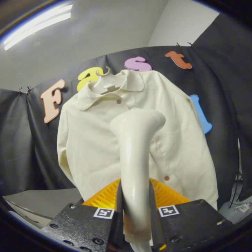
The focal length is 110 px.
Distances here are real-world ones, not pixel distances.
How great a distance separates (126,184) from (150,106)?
26.9 cm

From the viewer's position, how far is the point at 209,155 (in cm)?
25.2

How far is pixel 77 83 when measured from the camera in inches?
29.85

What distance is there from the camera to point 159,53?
80.3 cm

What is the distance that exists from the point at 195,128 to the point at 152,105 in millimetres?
149

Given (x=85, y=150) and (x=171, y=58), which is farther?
(x=171, y=58)

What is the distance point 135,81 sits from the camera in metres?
0.35

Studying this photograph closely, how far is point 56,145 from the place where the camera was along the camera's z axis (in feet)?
2.25

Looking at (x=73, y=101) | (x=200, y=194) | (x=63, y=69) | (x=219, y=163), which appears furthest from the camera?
(x=63, y=69)

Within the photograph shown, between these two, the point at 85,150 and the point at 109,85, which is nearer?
the point at 85,150

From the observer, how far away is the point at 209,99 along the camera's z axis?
0.64 meters

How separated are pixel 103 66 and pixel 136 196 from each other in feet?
3.13

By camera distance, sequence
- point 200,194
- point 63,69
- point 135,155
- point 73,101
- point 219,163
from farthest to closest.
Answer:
point 63,69 > point 219,163 > point 73,101 > point 200,194 > point 135,155

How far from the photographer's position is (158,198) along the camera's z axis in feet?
0.27

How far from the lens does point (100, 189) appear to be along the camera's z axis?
25.6 cm

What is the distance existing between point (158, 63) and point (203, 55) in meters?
0.55

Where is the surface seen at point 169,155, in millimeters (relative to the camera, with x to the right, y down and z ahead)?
(113, 87, 275)

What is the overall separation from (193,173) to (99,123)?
1.007 ft

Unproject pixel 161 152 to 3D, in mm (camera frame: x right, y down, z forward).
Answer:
(91, 79, 278)

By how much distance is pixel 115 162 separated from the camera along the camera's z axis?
0.916ft

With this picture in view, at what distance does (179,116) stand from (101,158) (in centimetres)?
25.7

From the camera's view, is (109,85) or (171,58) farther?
(171,58)

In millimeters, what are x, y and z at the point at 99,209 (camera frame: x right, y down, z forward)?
(-22, 72, 63)
